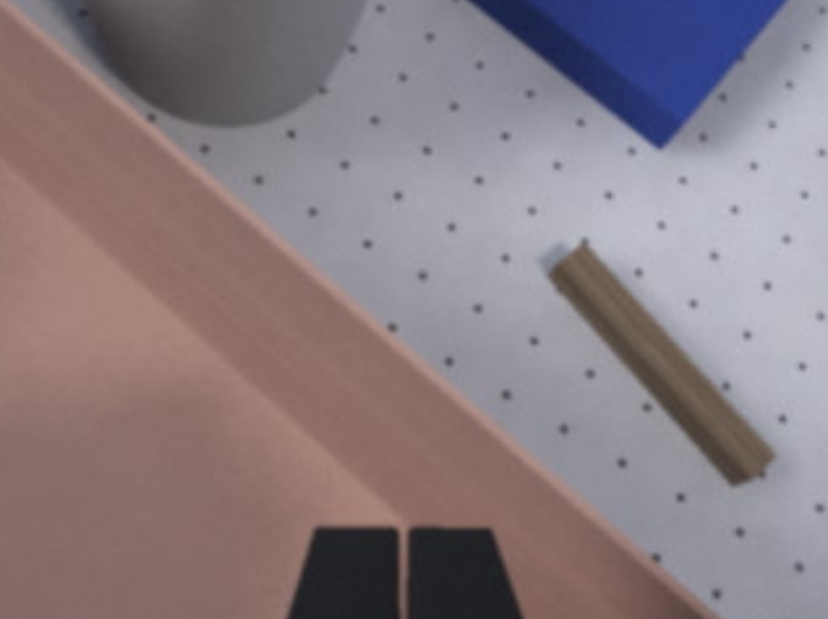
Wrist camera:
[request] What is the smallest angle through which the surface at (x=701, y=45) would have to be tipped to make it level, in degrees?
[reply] 0 degrees
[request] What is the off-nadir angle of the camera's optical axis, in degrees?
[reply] 22 degrees
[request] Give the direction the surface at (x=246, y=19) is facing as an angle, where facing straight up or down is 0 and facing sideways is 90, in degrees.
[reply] 89 degrees
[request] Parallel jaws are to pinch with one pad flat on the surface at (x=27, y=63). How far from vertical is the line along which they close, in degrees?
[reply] 90 degrees
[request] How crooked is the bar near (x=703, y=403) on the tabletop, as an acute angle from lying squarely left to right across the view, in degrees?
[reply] 50 degrees
